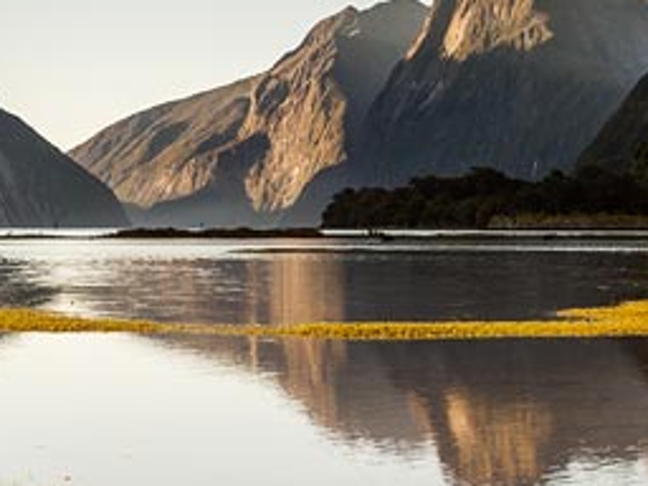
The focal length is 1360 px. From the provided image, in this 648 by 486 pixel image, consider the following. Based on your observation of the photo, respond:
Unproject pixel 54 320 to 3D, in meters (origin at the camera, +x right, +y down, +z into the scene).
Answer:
(-13.37, 3.89, 66.71)

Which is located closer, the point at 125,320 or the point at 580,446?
the point at 580,446

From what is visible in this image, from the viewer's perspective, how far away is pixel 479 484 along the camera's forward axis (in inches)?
1102

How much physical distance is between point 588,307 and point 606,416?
38.1 m

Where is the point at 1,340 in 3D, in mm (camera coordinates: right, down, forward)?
(-13928, 4275, 57803)

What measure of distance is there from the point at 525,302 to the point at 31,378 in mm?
40988

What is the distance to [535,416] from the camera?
3664 cm

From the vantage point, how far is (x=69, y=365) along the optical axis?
49.0m

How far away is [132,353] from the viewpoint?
53.3m

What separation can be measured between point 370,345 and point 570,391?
14430mm

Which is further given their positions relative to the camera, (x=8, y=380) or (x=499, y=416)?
(x=8, y=380)

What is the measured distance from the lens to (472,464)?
30.1 meters

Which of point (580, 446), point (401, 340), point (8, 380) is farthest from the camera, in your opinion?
point (401, 340)

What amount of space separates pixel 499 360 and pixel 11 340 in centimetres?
2129

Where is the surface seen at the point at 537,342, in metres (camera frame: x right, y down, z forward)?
(8.38, 3.93, 55.95)

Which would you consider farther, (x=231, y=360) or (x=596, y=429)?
(x=231, y=360)

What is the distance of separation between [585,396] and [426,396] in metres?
4.48

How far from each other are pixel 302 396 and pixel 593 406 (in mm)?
8264

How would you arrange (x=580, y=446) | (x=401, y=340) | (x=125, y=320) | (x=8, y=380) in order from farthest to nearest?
(x=125, y=320) > (x=401, y=340) > (x=8, y=380) > (x=580, y=446)

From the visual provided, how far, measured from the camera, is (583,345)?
180 ft

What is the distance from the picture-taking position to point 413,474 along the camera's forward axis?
95.2ft

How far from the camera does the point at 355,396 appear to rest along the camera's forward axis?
1604 inches

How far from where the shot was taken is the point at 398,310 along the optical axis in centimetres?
7465
